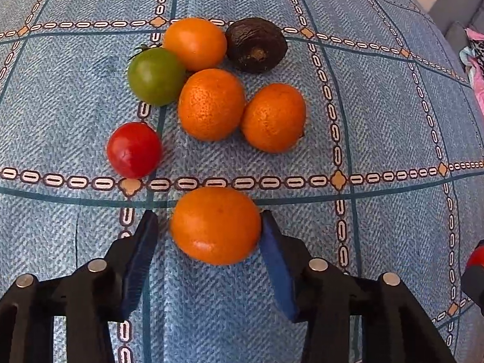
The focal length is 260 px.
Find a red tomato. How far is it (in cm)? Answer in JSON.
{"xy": [134, 149], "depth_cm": 12.1}
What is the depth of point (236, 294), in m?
0.118
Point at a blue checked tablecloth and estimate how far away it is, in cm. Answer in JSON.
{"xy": [22, 89], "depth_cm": 14.6}
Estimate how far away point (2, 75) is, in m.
0.149
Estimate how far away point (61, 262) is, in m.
0.113
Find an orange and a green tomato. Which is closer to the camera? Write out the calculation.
Orange: at (215, 226), depth ≈ 10.4 cm
Green tomato: at (156, 82), depth ≈ 13.3 cm
Depths: 10.4 < 13.3
Closer to the camera: orange
